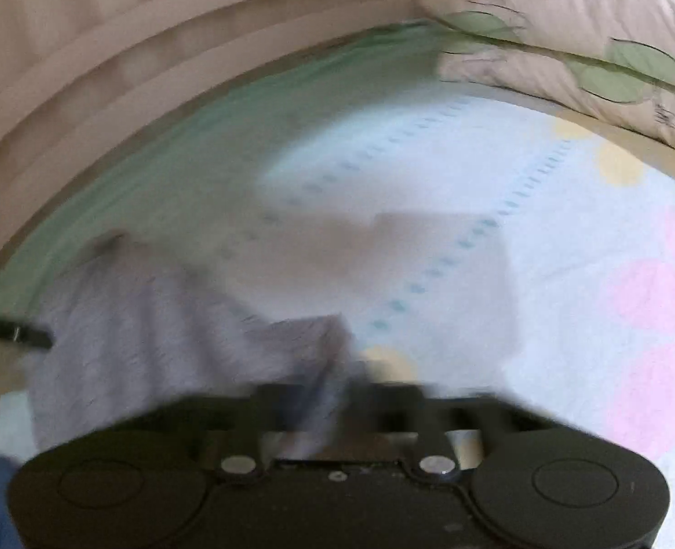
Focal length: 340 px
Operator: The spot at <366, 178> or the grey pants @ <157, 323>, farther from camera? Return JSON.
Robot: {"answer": "spot at <366, 178>"}
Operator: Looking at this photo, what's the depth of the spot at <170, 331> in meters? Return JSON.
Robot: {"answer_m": 0.226}
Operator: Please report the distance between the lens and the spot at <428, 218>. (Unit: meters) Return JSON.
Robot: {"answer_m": 0.242}
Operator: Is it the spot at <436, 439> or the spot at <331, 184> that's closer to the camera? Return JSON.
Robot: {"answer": "spot at <436, 439>"}
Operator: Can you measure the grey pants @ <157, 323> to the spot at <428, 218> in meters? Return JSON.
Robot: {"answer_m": 0.222}
